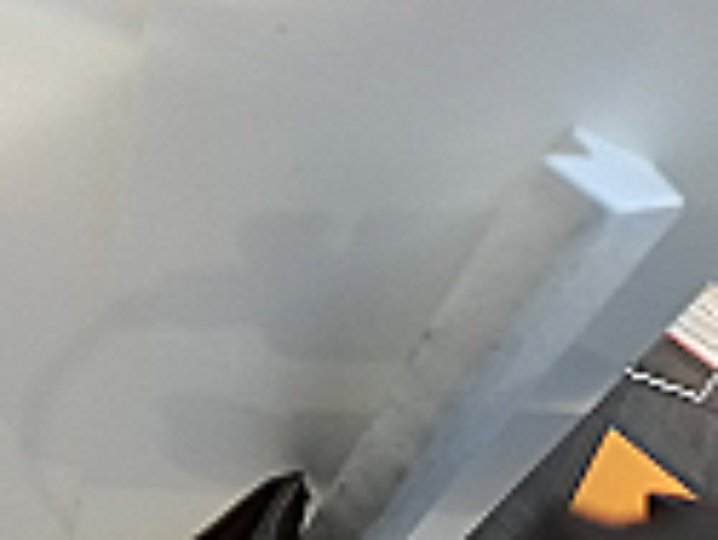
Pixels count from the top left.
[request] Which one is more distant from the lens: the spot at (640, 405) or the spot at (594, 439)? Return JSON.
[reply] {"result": "spot at (640, 405)"}
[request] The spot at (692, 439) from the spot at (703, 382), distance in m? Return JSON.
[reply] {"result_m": 0.54}
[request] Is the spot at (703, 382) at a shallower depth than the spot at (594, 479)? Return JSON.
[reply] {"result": false}
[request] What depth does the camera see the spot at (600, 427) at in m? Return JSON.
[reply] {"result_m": 1.75}
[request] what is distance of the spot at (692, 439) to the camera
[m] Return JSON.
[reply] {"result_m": 1.93}
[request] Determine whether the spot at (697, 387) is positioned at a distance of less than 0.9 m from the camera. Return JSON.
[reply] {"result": false}
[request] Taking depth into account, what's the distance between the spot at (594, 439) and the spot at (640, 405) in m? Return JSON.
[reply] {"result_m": 0.42}
